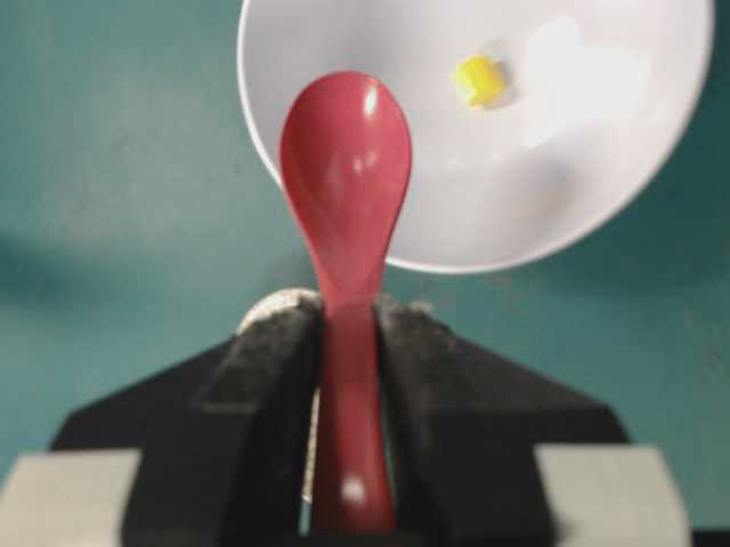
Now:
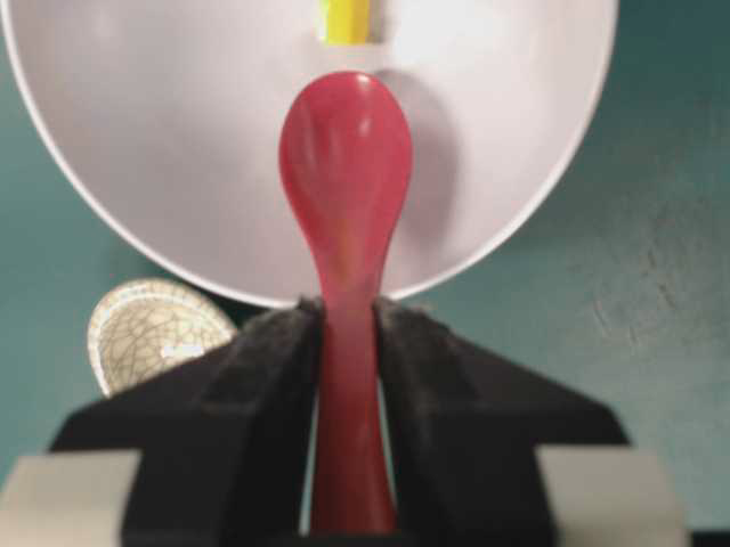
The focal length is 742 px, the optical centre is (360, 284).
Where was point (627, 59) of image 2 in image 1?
out of view
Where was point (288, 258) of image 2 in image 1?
[421, 234]
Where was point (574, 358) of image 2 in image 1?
[696, 408]
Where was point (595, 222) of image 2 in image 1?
[714, 261]
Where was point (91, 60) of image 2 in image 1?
[289, 63]
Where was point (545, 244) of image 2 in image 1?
[664, 281]
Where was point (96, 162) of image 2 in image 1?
[278, 130]
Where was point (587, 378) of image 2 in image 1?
[712, 433]
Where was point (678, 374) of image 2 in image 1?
out of view
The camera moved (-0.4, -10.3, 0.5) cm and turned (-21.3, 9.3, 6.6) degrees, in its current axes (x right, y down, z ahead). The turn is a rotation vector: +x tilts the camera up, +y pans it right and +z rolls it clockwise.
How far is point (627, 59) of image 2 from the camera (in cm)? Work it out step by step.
Match in image 1: out of view, so can't triangulate
Depth ≈ 24.2 cm
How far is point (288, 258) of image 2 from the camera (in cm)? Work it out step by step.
Match in image 1: (421, 234)
Lens distortion: small
With the camera's turn undone = (421, 234) rotated by (21.3, -9.3, -6.6) degrees = (275, -65)
Parallax in y = -65 - 258 = -323 px
Pixels from centre = -65 - 284 = -349 px
Depth = (focal length × move down - pixels from centre × move ahead) / parallax = (742 × (-10.3) - (-349) × 0.5) / (-323) = (-7642.6 - (-174.5)) / (-323) = -7468.1 / (-323) = 23.1 cm
